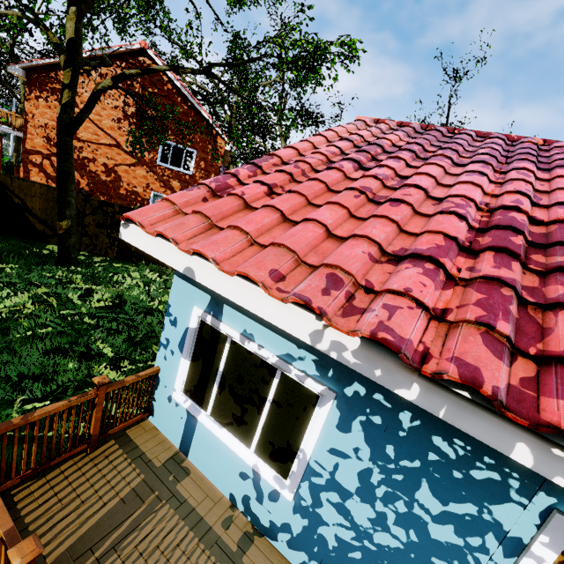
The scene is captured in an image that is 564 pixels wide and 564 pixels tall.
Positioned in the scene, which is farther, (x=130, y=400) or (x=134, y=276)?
(x=134, y=276)

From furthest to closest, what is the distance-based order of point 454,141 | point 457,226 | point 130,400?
point 454,141 → point 130,400 → point 457,226

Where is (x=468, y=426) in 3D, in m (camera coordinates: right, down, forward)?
(1.07, 0.83, 1.62)

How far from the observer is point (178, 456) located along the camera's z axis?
153 inches

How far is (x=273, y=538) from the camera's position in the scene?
10.5 ft

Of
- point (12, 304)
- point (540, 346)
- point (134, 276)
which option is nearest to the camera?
point (540, 346)

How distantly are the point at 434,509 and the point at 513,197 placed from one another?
10.8ft

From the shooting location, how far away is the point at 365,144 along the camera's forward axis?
5.26m

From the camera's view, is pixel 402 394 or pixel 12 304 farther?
pixel 12 304

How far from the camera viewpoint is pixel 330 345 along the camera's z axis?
201cm

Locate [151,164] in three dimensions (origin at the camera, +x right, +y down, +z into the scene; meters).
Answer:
(-7.63, -6.86, 16.44)

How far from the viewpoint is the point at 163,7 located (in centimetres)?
1505

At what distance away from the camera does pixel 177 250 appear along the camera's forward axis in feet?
9.07

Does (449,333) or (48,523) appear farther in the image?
(48,523)

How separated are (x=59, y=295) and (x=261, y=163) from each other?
7.99 meters

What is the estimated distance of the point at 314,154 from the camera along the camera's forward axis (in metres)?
4.52

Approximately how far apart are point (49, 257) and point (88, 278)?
9.42ft

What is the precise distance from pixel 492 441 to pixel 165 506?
347 cm

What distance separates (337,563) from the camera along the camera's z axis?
2809mm

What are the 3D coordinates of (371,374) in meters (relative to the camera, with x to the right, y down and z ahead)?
(0.60, 0.61, 1.88)

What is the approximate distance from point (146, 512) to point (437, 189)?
17.0ft

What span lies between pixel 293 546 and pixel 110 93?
19.9 m

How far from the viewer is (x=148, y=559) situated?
2775mm
